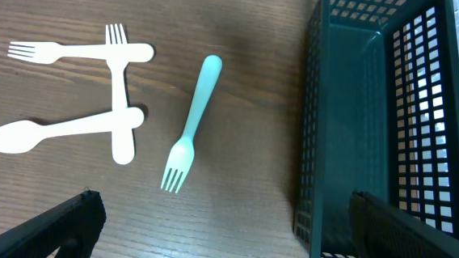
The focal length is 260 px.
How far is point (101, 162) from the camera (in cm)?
27.8
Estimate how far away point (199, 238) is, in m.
0.266
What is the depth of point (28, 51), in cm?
30.1
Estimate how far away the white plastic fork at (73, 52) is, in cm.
30.3
